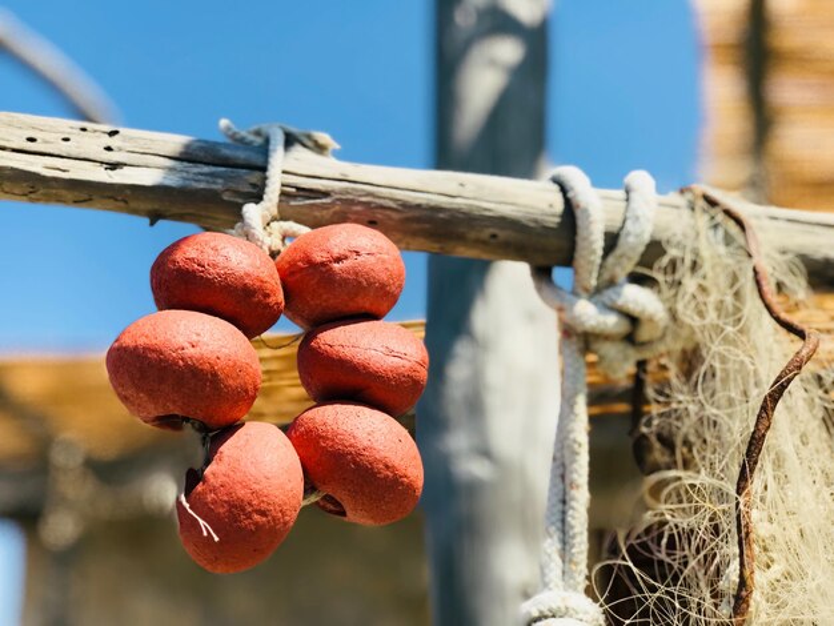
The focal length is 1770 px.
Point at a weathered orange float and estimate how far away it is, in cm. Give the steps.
Pixel: (184, 369)
Edges: (107, 358), (260, 381)
Span in pixels = √((260 - 107)² + (381 - 358)²) = 155 px
True span ≈ 7.5 cm
Depth = focal length × true span / span in pixels = 1770 × 7.5 / 155 = 85.6 cm
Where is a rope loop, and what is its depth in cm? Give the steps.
Pixel: (605, 281)
Edges: (578, 169), (618, 374)
Span in pixels = √((618 - 578)² + (374 - 169)²) = 209 px
True span ≈ 13.6 cm
Depth = focal length × true span / span in pixels = 1770 × 13.6 / 209 = 115.2 cm
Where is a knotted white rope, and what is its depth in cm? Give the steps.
Pixel: (267, 209)
Edges: (264, 251), (280, 124)
Span in pixels = √((280 - 264)² + (251 - 124)²) = 128 px
True span ≈ 7.3 cm
Depth = focal length × true span / span in pixels = 1770 × 7.3 / 128 = 100.9 cm
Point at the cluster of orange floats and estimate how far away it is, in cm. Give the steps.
Pixel: (229, 381)
Edges: (259, 248), (288, 533)
Span in pixels = √((288 - 259)² + (533 - 248)²) = 286 px
True span ≈ 14.2 cm
Depth = focal length × true span / span in pixels = 1770 × 14.2 / 286 = 87.9 cm
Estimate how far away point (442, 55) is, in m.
1.31
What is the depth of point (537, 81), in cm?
130.3
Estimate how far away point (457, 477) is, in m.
1.19
